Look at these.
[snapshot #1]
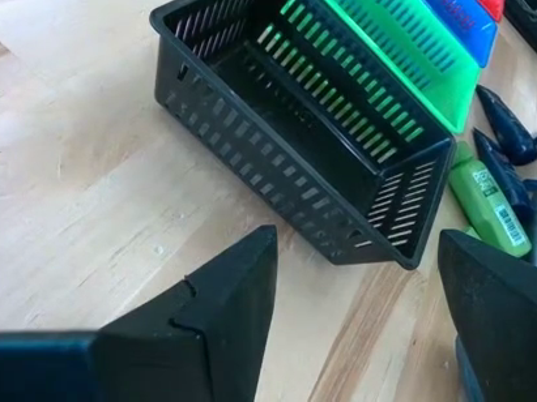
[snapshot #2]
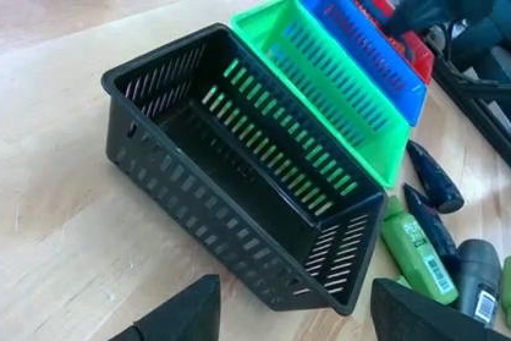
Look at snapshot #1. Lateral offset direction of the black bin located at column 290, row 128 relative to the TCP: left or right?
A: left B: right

A

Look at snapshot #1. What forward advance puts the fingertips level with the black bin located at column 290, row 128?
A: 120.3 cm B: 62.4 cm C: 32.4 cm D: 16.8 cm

D

